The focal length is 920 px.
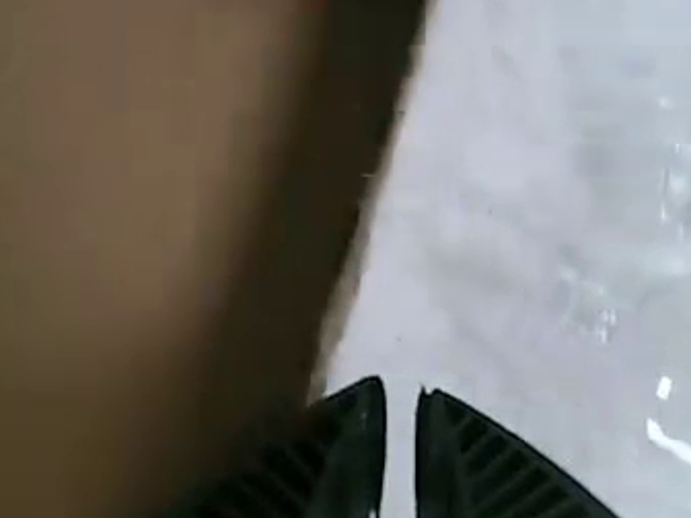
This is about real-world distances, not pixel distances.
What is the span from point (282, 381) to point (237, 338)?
12 mm

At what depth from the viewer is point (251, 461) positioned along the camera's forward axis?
0.12 meters

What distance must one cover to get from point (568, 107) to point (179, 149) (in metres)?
0.09

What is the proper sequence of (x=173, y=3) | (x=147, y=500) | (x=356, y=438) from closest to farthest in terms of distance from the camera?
1. (x=356, y=438)
2. (x=147, y=500)
3. (x=173, y=3)

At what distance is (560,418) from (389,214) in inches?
2.12

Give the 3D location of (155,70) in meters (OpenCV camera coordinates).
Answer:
(-0.039, -0.039, 0.201)

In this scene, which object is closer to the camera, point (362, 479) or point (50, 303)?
point (362, 479)

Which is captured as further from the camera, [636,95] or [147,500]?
[636,95]

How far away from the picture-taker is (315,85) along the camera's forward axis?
202 mm

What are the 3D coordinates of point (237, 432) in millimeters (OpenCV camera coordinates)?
(-20, 32, 172)

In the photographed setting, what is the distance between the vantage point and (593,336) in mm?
184

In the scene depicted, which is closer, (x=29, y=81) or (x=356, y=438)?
(x=356, y=438)

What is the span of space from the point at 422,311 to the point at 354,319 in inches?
0.54

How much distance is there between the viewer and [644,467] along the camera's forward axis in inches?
6.82

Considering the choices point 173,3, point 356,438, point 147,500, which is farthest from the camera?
point 173,3

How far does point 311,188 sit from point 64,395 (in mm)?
62

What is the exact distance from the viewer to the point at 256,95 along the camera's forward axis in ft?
0.66

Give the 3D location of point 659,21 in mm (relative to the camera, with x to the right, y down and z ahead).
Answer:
(74, -56, 216)

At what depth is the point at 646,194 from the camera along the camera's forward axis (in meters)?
0.20

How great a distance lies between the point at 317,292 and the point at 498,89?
63 mm

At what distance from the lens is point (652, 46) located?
0.701ft

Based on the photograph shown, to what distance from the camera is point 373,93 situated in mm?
202

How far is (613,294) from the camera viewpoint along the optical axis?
0.19 meters
